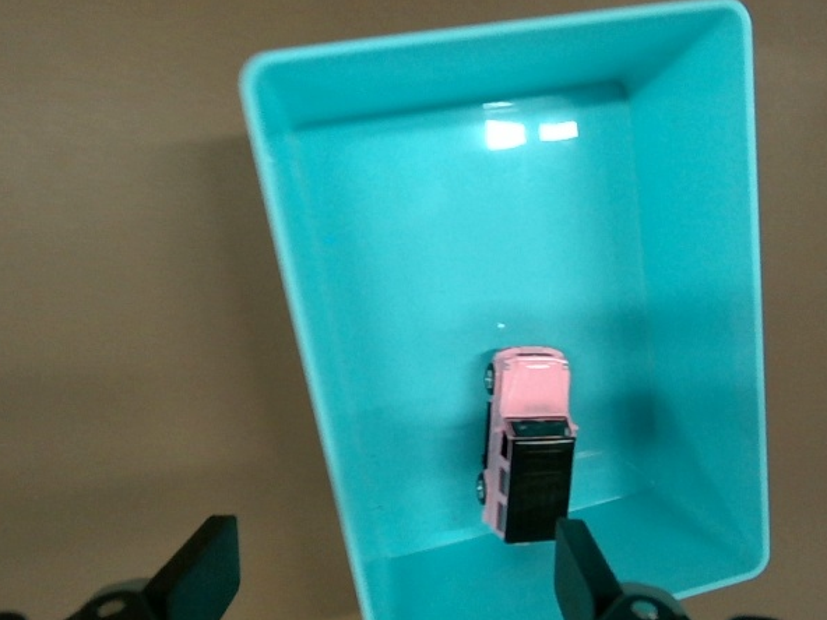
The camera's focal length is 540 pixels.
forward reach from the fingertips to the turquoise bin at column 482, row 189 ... 20cm
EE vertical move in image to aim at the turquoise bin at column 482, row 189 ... up
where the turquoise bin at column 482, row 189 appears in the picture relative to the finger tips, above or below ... above
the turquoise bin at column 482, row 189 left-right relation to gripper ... right
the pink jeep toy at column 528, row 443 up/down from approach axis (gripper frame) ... down: 3cm
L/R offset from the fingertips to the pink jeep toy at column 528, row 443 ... right: 7cm
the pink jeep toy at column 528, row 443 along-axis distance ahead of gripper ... 17cm
